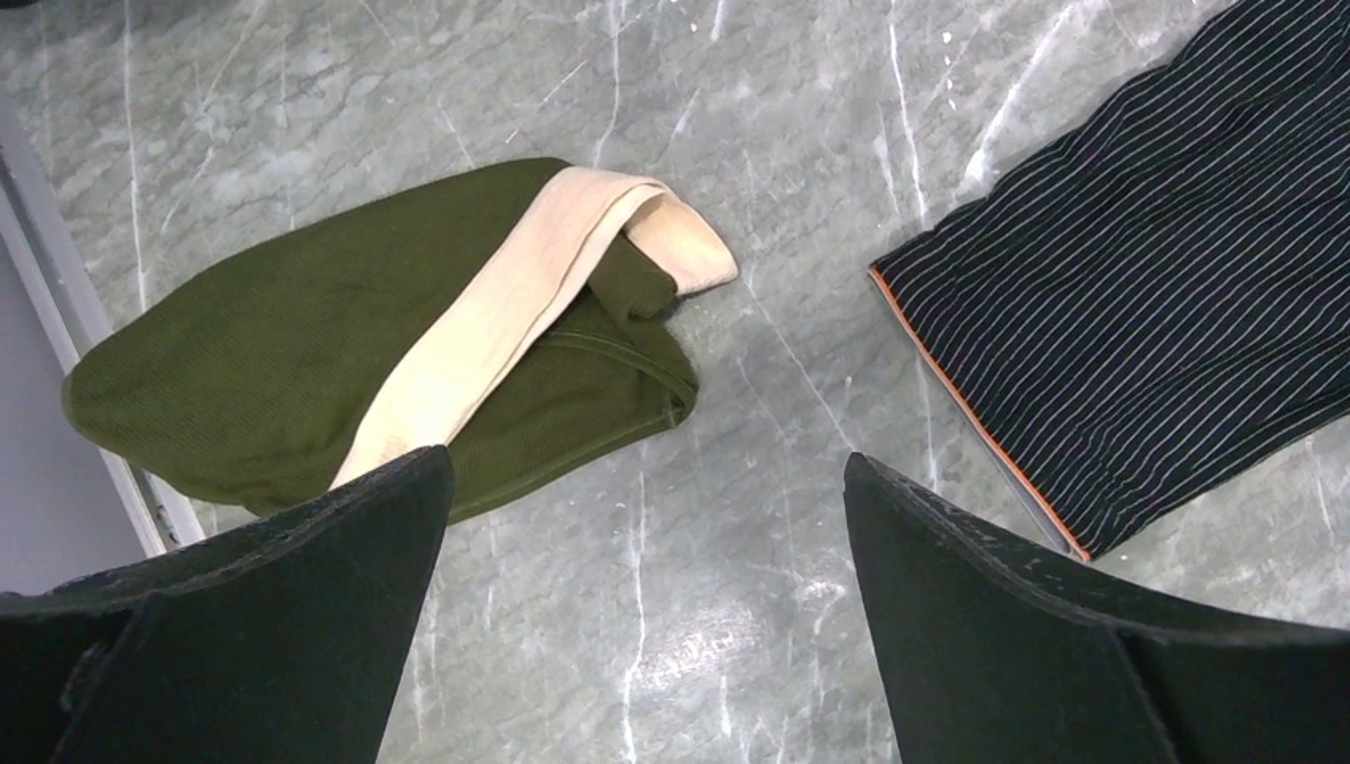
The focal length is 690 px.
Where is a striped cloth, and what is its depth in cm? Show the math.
Pixel: (1123, 298)
Edges: (1092, 116), (1316, 427)
Apparent size = √((1316 - 1092)² + (427 - 116)²) = 383 px
Actual size ≈ 15.9 cm
Distance = focal length · actual size / apparent size = 690 · 15.9 / 383 = 28.6 cm
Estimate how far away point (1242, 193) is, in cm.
28.4
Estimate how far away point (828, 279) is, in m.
0.30
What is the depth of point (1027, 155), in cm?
29.9
